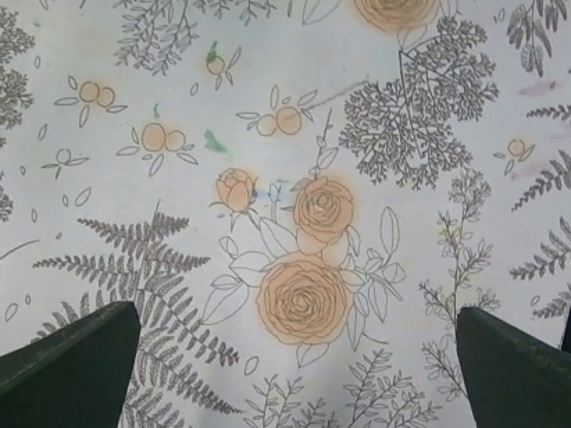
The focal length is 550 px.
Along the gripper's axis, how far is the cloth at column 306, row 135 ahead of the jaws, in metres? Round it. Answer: ~0.11 metres
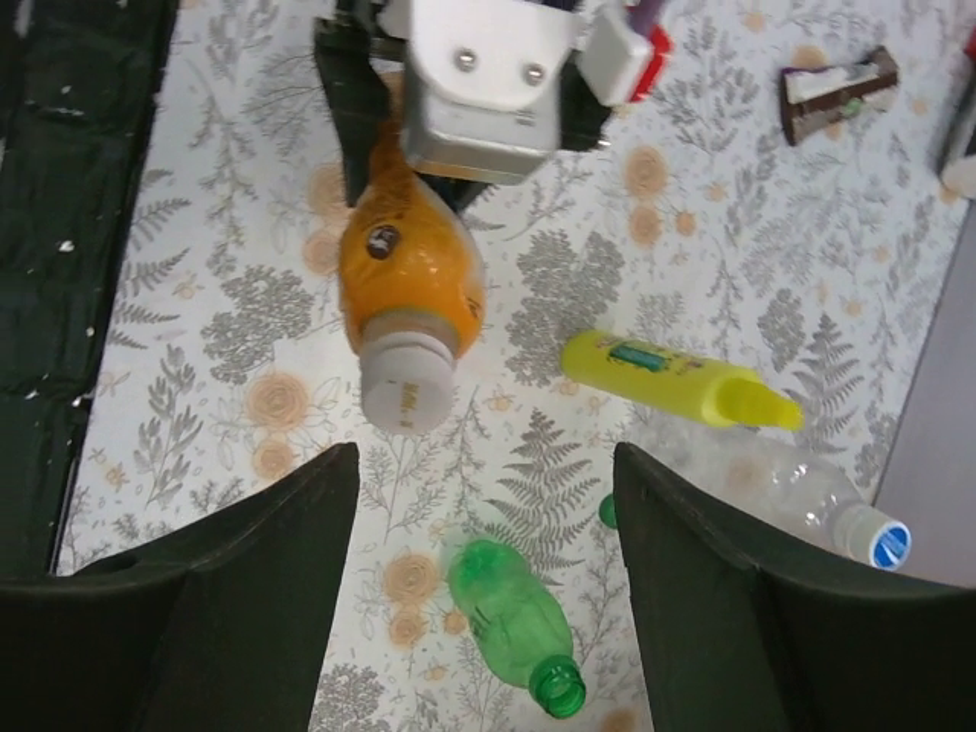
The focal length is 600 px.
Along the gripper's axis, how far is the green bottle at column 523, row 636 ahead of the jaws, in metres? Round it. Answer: ~0.03 metres
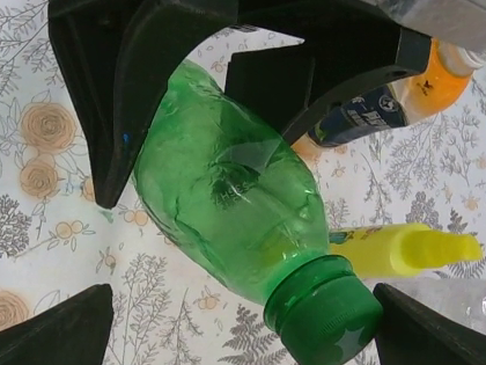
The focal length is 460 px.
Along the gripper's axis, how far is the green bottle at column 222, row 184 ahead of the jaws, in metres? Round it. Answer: ~0.03 metres
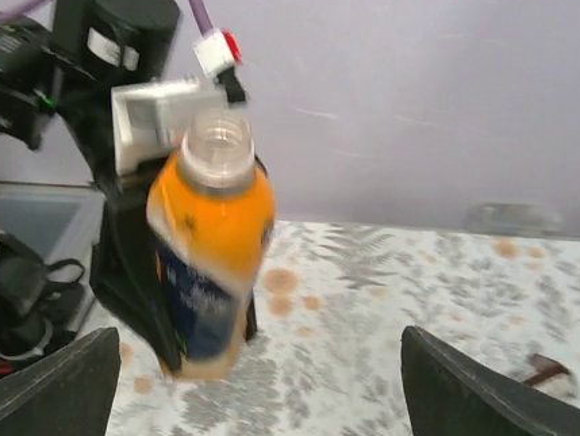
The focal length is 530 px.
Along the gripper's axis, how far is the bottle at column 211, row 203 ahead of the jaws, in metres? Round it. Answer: ~0.09 metres
